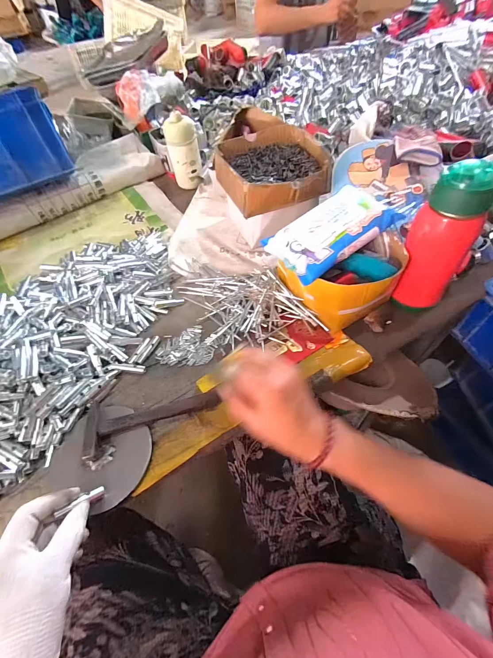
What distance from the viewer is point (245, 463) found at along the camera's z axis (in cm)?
46.9

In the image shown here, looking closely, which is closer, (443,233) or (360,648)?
(360,648)

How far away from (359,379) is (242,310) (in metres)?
0.337

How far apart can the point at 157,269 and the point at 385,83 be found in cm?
68.5

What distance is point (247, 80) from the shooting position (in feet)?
2.922

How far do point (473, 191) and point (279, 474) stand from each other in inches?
17.76

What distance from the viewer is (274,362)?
333 millimetres

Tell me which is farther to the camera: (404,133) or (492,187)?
(404,133)

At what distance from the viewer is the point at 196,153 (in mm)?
661

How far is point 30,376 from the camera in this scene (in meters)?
0.384

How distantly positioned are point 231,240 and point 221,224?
0.062 m

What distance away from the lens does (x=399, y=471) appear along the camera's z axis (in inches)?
12.34

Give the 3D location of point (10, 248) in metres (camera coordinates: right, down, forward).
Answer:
(-0.521, -0.178, 0.639)

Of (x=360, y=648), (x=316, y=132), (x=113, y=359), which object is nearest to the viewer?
(x=360, y=648)

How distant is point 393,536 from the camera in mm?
456

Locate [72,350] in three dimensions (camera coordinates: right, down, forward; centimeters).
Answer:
(-26.3, 3.3, 44.0)

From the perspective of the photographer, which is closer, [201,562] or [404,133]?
[404,133]

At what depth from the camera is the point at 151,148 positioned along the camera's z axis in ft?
2.468

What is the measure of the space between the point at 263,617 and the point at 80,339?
0.456 metres

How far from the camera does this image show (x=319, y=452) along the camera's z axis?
0.314m

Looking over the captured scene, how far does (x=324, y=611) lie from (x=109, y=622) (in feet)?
0.934

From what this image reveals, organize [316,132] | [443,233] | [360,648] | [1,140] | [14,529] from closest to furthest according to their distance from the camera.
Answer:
1. [360,648]
2. [14,529]
3. [443,233]
4. [1,140]
5. [316,132]

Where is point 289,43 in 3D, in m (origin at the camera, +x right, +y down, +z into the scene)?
(0.202, -1.338, 1.357)
